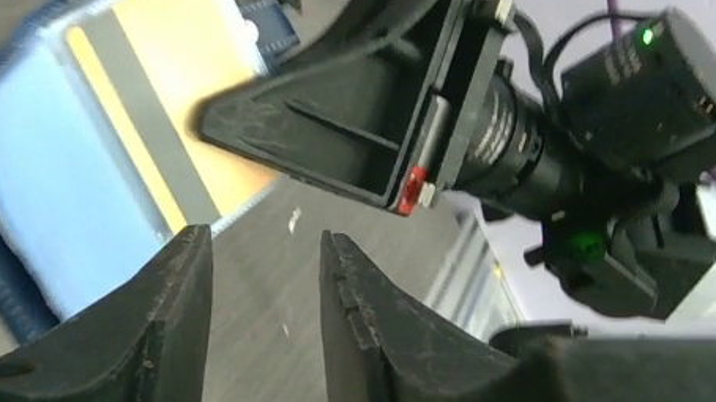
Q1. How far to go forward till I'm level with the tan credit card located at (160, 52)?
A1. 0.095 m.

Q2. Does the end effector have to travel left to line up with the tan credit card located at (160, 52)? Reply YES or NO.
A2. YES.

